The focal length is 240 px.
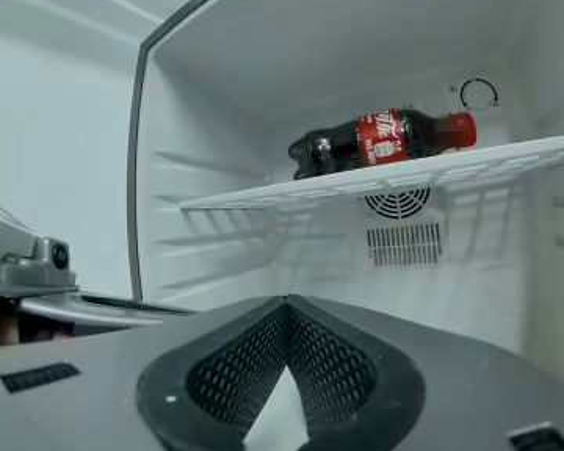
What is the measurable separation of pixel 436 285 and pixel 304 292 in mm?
176

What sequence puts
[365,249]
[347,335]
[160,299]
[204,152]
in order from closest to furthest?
[347,335] → [160,299] → [204,152] → [365,249]

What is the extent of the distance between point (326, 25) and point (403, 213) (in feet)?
0.711

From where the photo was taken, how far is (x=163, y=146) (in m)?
0.199

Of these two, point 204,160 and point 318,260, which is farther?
point 318,260

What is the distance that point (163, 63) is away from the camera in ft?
0.617

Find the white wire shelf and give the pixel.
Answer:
[524,157]

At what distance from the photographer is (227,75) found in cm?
22.7

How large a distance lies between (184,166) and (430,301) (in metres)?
0.317

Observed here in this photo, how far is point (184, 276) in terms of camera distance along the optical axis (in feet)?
0.710

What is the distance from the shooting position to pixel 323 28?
0.167 m

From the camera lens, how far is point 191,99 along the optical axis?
222 millimetres

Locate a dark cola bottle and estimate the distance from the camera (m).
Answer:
(383, 141), 0.161 m

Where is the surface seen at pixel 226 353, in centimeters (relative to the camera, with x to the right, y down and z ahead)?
(-1.9, 4.3, 7.7)

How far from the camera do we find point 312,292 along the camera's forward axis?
339mm

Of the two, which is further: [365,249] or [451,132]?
[365,249]

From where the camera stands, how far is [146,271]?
0.612 feet

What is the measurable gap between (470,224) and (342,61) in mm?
236

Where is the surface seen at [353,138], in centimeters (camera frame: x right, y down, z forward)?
(5.8, -6.9, 17.6)
